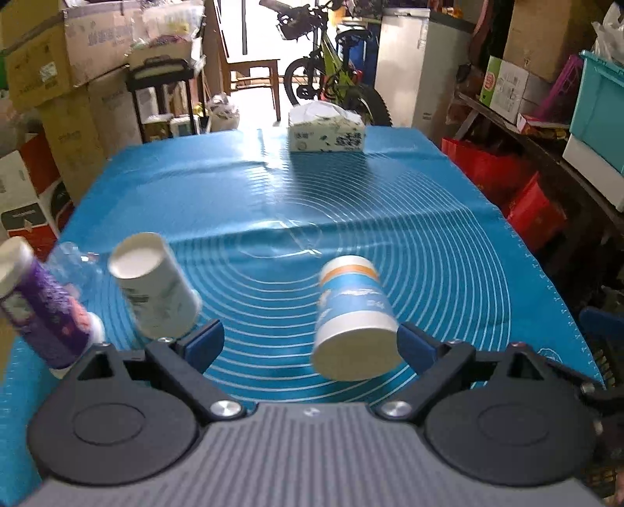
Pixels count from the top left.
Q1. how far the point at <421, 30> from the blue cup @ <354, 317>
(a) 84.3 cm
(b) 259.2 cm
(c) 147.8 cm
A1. c

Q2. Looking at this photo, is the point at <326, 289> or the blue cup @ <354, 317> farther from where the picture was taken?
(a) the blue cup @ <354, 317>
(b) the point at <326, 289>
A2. b

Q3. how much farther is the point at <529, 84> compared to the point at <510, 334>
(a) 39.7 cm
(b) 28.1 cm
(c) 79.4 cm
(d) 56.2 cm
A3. a

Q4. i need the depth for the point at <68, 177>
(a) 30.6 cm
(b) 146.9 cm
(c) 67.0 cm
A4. c

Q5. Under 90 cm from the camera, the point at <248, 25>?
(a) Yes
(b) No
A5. b

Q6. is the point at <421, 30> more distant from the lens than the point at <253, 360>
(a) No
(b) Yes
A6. b

